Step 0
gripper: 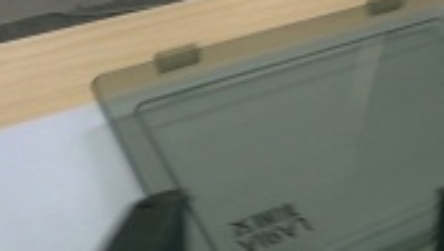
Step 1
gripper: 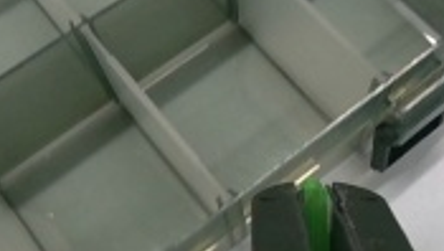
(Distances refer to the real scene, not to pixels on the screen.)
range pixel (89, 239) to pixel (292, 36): 8.4 cm.
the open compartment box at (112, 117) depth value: 18.1 cm.
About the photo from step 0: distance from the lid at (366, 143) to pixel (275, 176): 4.7 cm.
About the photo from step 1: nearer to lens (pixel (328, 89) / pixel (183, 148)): Pixel (183, 148).
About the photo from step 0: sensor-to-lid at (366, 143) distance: 24.3 cm.
